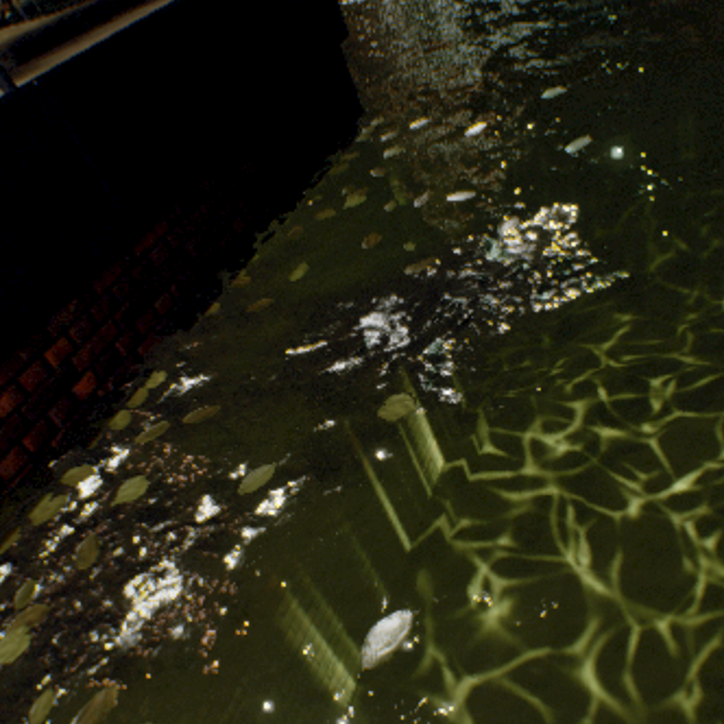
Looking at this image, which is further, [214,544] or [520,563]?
[520,563]

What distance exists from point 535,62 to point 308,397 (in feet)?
22.9

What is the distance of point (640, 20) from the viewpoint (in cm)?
852

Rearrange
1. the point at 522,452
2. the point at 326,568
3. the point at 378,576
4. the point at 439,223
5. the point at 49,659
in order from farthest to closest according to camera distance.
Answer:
the point at 439,223 → the point at 522,452 → the point at 378,576 → the point at 326,568 → the point at 49,659

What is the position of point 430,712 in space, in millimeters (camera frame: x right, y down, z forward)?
(514, 2584, 5002)

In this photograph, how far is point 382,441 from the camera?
5.50 m

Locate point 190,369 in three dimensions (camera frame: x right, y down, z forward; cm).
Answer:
(-90, 5, 374)

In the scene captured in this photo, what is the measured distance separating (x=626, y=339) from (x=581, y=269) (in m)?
1.62

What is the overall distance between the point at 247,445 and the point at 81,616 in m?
1.32

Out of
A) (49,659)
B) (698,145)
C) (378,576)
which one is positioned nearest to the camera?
(49,659)

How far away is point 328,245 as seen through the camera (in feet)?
16.2

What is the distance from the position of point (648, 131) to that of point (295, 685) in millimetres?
8271

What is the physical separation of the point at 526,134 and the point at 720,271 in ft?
11.2

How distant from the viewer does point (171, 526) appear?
3.58 m

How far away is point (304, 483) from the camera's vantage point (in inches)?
180

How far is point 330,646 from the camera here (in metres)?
4.77

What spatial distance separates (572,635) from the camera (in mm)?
5396

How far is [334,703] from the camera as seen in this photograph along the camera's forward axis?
15.7 ft

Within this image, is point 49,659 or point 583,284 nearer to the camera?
point 49,659

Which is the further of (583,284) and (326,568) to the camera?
(583,284)

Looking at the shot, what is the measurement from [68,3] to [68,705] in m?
11.5

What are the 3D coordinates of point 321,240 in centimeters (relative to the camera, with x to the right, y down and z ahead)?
(-27, -82, 486)

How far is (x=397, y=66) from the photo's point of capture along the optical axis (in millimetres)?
10080
